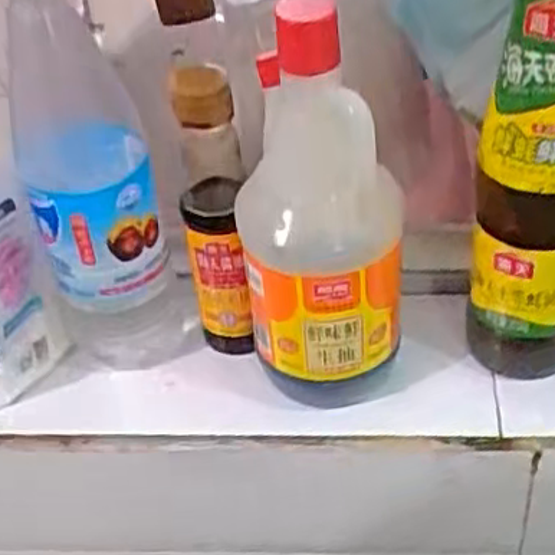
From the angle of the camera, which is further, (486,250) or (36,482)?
(36,482)

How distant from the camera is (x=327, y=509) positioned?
54.0 cm

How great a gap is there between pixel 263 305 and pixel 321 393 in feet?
0.252

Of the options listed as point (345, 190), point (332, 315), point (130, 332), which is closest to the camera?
point (345, 190)

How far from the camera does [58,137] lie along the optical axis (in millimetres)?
539

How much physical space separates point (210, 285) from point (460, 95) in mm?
212

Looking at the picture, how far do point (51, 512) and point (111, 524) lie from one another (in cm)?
3.9

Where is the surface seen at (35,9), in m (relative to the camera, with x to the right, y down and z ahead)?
(-0.113, -0.125, 0.422)

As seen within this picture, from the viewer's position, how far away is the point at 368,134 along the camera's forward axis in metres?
0.389

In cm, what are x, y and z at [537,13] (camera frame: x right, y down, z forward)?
(11.2, -11.3, 37.8)

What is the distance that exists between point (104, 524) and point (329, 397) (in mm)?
181

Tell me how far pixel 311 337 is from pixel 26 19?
0.212 metres

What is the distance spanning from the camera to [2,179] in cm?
52.9

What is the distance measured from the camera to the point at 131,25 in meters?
0.573

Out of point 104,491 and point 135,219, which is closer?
point 135,219

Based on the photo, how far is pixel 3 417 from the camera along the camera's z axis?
52.5cm

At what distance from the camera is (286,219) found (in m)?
0.428

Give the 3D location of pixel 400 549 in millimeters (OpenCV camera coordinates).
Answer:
(81, 179, 560)

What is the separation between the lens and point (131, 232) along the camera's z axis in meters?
0.480

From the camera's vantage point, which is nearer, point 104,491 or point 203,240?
point 203,240

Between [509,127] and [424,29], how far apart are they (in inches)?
6.78

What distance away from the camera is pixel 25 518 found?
57.2cm

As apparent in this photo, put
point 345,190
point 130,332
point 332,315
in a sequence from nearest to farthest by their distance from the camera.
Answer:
1. point 345,190
2. point 332,315
3. point 130,332
